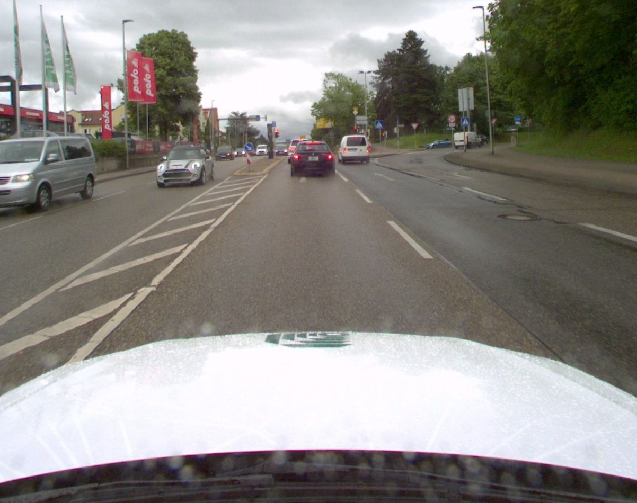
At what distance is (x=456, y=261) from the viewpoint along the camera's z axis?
21.1ft

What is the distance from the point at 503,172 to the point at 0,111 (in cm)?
4727

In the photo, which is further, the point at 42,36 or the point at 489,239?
the point at 42,36

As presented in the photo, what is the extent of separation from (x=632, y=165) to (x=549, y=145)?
19254 mm

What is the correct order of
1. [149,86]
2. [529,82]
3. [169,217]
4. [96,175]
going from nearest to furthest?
[169,217]
[96,175]
[529,82]
[149,86]

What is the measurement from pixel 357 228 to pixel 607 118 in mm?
26044

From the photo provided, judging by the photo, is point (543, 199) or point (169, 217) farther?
point (543, 199)

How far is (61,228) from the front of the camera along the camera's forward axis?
10.1 metres

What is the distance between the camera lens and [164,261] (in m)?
6.74

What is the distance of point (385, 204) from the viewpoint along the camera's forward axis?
12.0 m

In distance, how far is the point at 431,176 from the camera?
779 inches

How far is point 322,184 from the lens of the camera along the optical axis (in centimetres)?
1729

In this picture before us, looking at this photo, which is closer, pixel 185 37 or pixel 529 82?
pixel 529 82

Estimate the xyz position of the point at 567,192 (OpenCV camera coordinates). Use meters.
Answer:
(6.48, -1.57, 13.65)

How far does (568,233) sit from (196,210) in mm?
7406

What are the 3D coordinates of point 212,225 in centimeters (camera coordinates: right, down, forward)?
(-194, -49, 936)

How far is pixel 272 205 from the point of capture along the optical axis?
39.4 feet

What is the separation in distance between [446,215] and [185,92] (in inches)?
2408

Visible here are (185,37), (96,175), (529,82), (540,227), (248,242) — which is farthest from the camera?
(185,37)

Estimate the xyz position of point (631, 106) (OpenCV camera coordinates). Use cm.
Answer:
(1565, -721, 2539)

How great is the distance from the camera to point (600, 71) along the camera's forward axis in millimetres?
29240

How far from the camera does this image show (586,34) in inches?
925

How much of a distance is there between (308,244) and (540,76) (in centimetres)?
3410
